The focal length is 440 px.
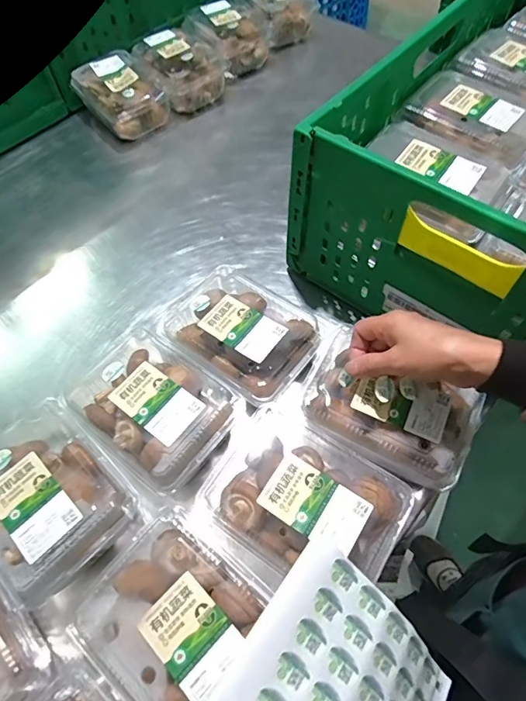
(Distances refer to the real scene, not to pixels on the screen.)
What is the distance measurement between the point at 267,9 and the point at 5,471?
96.6cm

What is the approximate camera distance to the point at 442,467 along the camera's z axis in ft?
1.35

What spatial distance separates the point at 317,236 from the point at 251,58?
1.844ft

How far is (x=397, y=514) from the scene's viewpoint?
1.334 feet

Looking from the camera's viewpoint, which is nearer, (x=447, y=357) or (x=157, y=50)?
(x=447, y=357)

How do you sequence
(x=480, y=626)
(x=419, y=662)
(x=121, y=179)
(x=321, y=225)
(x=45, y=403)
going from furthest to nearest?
(x=121, y=179) → (x=321, y=225) → (x=45, y=403) → (x=480, y=626) → (x=419, y=662)

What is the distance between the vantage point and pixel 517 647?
33.1 cm

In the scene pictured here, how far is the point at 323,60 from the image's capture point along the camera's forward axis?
91.0 cm

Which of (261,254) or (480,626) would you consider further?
(261,254)

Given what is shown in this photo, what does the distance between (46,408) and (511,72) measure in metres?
0.72

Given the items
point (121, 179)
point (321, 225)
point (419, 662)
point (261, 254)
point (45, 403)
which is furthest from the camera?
point (121, 179)

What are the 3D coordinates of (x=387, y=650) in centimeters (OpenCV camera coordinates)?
(8.2, 19.7, 29.2)

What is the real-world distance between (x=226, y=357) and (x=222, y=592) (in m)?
0.23

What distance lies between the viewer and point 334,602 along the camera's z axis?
11.29 inches

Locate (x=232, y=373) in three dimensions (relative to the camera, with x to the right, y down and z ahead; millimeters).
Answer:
(-33, 25, 481)

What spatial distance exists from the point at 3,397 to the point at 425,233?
52.5 centimetres

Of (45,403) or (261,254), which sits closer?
(45,403)

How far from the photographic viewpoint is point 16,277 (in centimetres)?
65.5

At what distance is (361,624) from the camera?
28.9 centimetres

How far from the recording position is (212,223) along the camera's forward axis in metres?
0.69

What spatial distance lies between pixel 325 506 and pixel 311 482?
2.4cm

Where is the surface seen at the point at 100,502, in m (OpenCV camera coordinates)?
(-0.149, 0.140, 0.406)

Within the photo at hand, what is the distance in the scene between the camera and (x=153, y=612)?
1.176 ft
